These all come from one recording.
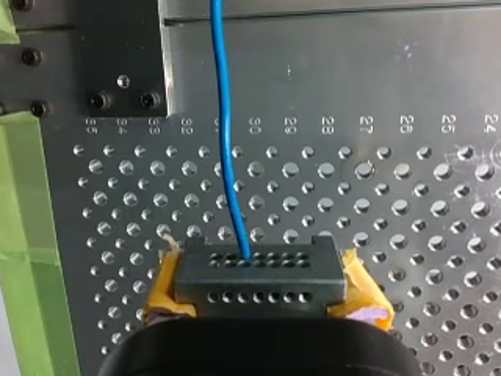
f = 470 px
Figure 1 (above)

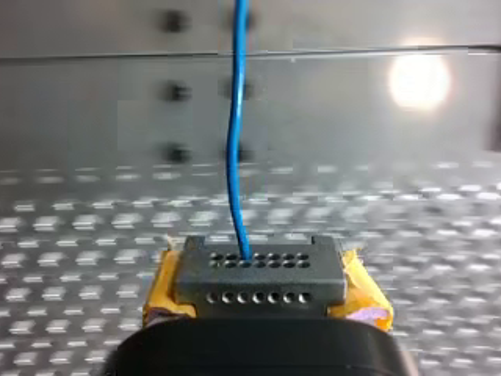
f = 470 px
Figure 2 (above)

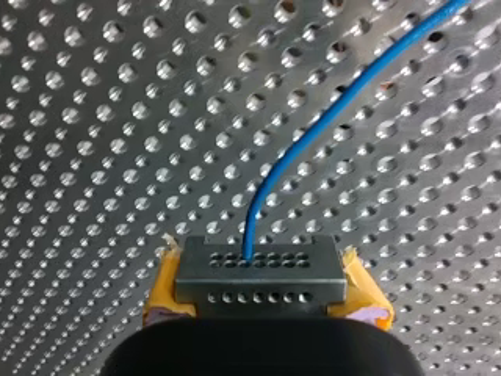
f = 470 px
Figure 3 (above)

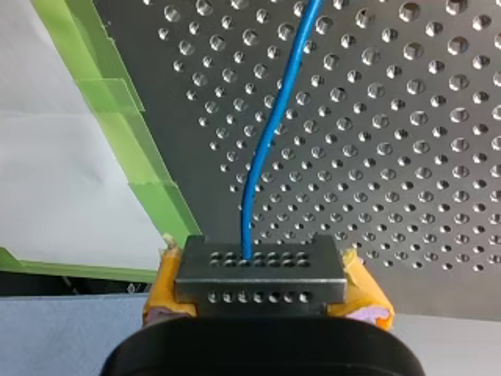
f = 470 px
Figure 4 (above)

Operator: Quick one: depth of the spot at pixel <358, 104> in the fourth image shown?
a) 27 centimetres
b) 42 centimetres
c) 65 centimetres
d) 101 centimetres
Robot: a) 27 centimetres
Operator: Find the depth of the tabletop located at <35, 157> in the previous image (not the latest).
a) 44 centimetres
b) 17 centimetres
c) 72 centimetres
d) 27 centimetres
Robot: d) 27 centimetres
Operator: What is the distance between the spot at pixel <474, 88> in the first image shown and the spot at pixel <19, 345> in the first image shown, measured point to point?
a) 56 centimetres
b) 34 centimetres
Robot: b) 34 centimetres
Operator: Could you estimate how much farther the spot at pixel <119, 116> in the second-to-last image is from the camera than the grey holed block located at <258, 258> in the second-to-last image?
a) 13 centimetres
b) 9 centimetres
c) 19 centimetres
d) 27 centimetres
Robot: a) 13 centimetres
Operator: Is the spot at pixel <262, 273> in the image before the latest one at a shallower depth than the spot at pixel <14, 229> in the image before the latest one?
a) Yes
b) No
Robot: a) Yes
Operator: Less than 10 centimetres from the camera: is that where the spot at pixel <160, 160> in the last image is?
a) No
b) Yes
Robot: a) No
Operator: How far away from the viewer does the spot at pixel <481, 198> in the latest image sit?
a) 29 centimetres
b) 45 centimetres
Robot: a) 29 centimetres
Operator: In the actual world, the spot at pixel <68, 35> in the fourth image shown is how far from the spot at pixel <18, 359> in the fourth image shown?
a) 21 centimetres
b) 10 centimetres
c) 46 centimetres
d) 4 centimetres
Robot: c) 46 centimetres
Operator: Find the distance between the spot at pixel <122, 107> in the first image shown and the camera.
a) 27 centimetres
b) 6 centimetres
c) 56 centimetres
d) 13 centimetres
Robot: a) 27 centimetres
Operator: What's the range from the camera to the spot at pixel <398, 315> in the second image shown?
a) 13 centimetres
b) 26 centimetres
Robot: b) 26 centimetres
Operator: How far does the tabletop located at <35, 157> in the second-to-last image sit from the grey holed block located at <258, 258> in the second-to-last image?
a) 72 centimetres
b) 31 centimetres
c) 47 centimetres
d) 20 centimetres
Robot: d) 20 centimetres
